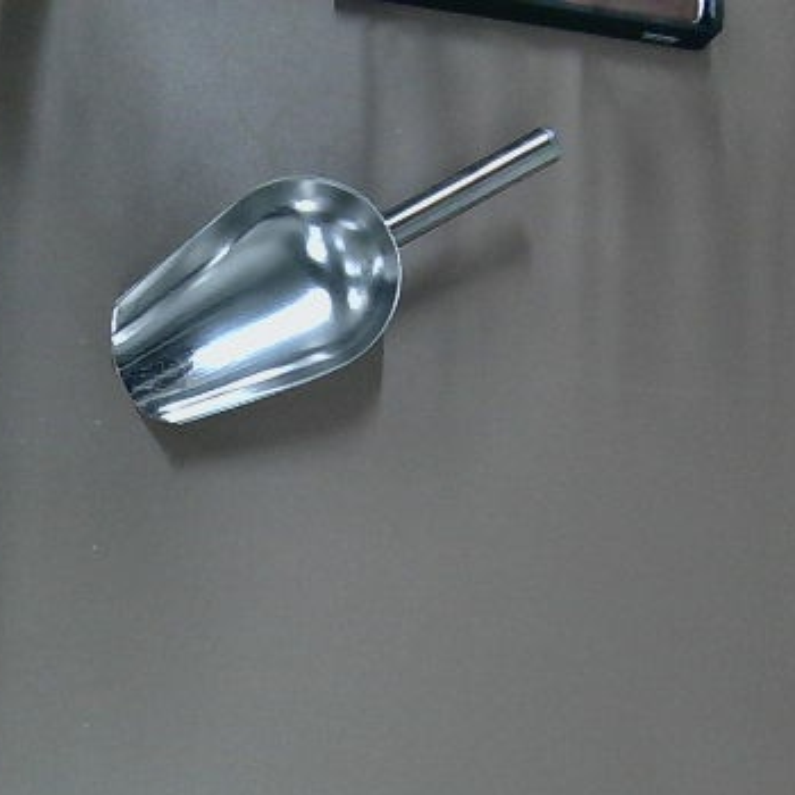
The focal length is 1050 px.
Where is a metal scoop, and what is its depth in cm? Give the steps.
Location: (262, 296)
Endpoints: (116, 369), (560, 147)
Apparent size = √((560 - 116)² + (369 - 147)²) = 496 px
Physical size ≈ 24.1 cm
Depth = focal length × physical size / apparent size = 1050 × 24.1 / 496 = 51.0 cm
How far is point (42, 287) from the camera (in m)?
0.533
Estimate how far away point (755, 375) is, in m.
0.562
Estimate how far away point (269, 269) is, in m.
0.515
